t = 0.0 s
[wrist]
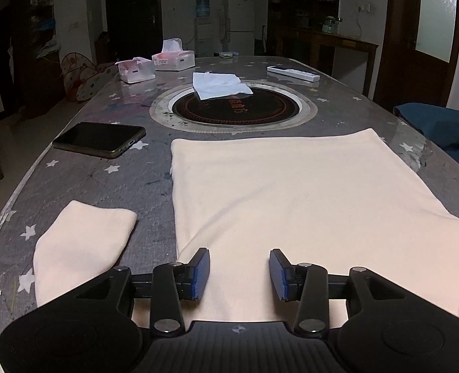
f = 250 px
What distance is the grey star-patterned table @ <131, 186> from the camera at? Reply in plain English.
Along the camera's viewing axis, the grey star-patterned table @ <131, 186> is 24.7cm out.
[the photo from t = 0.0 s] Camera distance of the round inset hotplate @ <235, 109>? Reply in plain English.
The round inset hotplate @ <235, 109> has a depth from the camera of 42.8cm.
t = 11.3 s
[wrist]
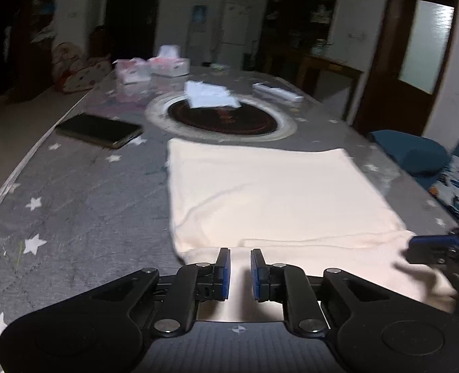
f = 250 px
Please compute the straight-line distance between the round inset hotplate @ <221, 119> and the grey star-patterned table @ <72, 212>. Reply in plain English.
The straight-line distance between the round inset hotplate @ <221, 119> and the grey star-patterned table @ <72, 212> is 34.2cm.
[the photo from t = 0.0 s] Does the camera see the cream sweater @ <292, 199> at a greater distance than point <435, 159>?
No
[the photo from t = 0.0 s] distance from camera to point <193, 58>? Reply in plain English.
The camera sees point <193, 58> at a depth of 71.7cm.
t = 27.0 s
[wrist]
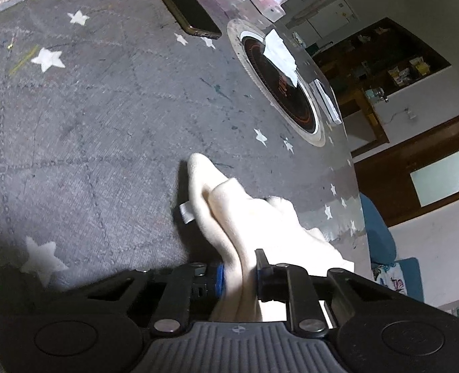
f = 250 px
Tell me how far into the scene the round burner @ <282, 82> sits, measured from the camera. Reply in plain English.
The round burner @ <282, 82> sits 46.2cm from the camera.
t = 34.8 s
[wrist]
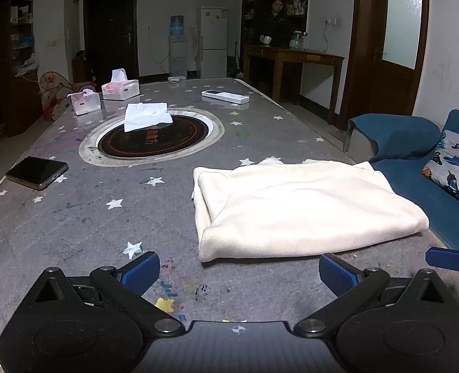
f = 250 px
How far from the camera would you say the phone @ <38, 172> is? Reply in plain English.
Seen from the camera, the phone @ <38, 172> lies at a depth of 35.0cm.
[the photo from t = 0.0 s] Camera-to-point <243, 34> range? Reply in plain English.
The estimated depth of point <243, 34> from the camera is 383.3cm.
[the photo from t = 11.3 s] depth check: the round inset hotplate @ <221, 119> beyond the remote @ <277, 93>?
No
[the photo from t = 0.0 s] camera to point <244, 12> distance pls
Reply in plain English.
The range from the camera to point <244, 12> is 358.4cm.
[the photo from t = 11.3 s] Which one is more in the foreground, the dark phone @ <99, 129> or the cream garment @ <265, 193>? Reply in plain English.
For the dark phone @ <99, 129> versus the cream garment @ <265, 193>, closer to the camera is the cream garment.
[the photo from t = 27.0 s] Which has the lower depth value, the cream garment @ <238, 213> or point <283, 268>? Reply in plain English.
Of the cream garment @ <238, 213> and point <283, 268>, the lower depth value goes to point <283, 268>.
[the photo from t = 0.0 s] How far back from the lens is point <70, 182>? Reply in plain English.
Point <70, 182> sits 25.6cm from the camera.
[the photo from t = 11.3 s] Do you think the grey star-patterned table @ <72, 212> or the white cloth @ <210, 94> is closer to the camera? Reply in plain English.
Measured from the camera, the closer of the grey star-patterned table @ <72, 212> and the white cloth @ <210, 94> is the grey star-patterned table.
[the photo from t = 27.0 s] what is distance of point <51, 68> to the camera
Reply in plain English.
Along the camera's viewing axis, point <51, 68> is 12.2cm out.
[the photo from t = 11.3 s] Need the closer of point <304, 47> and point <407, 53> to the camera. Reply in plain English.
Out of point <304, 47> and point <407, 53>, closest to the camera is point <407, 53>.
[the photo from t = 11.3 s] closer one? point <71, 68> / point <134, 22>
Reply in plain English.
Comparing point <71, 68> and point <134, 22>, the smaller distance from the camera belongs to point <71, 68>.
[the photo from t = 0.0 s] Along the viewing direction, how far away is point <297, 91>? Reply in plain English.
From the lens, point <297, 91> is about 51.1cm away.
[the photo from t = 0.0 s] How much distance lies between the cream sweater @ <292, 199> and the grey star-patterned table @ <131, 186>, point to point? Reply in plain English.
distance from the cream sweater @ <292, 199> to the grey star-patterned table @ <131, 186> is roughly 16.1cm
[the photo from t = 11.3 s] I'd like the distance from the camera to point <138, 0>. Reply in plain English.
The distance between the lens and point <138, 0> is 338.5cm.
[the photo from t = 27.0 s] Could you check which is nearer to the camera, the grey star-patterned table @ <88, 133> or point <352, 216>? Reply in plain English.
Measured from the camera, the closer of the grey star-patterned table @ <88, 133> and point <352, 216> is the grey star-patterned table @ <88, 133>.
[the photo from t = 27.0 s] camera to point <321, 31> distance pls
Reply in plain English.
From where the picture was taken, point <321, 31> is about 360.8cm away.
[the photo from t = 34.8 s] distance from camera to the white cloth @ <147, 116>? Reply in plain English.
The camera is separated from the white cloth @ <147, 116> by 57.8cm.
